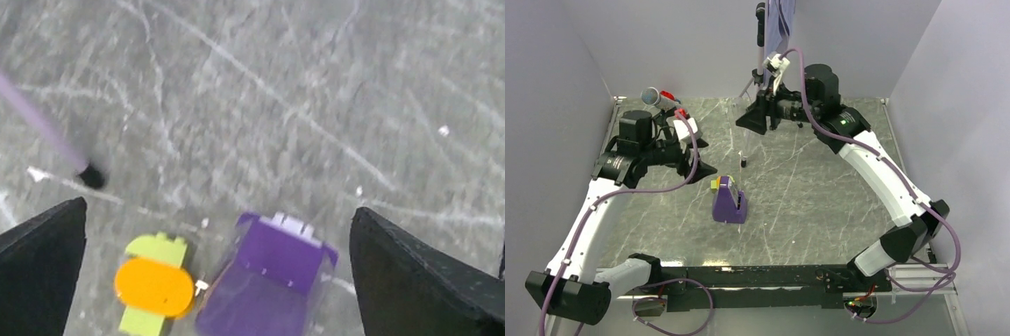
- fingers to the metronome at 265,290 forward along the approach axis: 2.5 cm
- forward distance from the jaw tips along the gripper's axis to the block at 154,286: 8.9 cm
